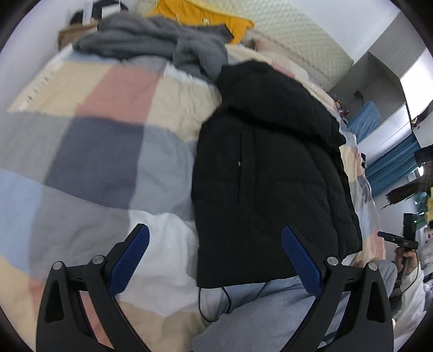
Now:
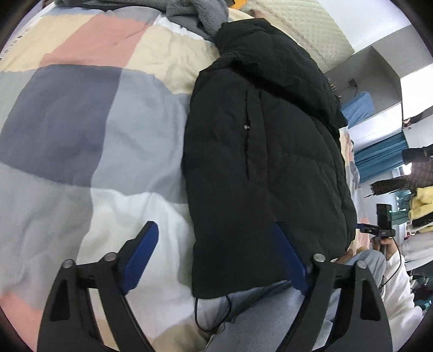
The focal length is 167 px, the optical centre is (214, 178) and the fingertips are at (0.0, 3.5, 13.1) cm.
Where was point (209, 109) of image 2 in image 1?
[208, 154]
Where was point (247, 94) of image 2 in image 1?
[242, 136]
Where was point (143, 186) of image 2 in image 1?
[165, 209]
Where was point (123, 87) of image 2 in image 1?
[147, 139]
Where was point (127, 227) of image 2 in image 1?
[153, 236]
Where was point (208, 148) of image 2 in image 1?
[208, 183]
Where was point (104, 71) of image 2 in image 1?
[131, 126]
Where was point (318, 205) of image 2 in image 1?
[300, 220]
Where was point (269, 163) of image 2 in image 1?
[257, 189]
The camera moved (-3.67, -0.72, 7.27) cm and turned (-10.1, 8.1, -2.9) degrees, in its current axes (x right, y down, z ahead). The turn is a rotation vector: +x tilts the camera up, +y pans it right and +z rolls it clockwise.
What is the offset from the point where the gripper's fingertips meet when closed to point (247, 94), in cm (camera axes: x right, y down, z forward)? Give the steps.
Match in image 1: (242, 136)
Lens distortion: too large to triangulate
Estimated depth ≈ 23.8 cm
Right of the camera ≈ 5.3 cm
Down from the camera ≈ -13.4 cm
From the fingertips = (right, down, depth) - fingertips = (5.3, -13.4, 23.8) - (0.0, 3.5, 13.1) = (5.3, -16.9, 10.7) cm
Is that point where the fingertips would close? no
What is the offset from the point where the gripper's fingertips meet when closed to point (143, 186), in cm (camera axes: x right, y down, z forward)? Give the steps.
Match in image 1: (165, 209)
Lens distortion: small
Corrected for the turn = (165, 209) rotated by (10.1, -8.1, 2.9) degrees = (138, 177)
Disparity in y = 177 - 186 = -9 px, too small to triangulate
Estimated depth ≈ 14.8 cm
Right of the camera ≈ -6.7 cm
Down from the camera ≈ 0.8 cm
From the fingertips = (right, down, depth) - fingertips = (-6.7, 0.8, 14.8) - (0.0, 3.5, 13.1) = (-6.7, -2.7, 1.7) cm
Is that point where the fingertips would close? no
